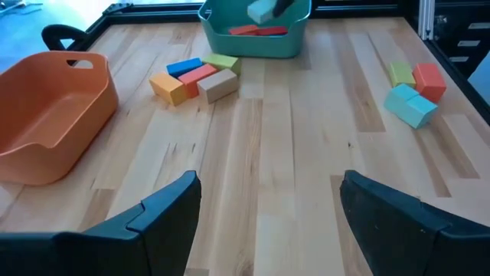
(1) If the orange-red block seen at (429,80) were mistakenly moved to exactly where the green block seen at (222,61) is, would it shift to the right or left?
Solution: left
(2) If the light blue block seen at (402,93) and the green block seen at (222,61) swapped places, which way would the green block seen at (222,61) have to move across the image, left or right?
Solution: right
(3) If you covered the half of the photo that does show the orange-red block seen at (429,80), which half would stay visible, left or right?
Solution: left
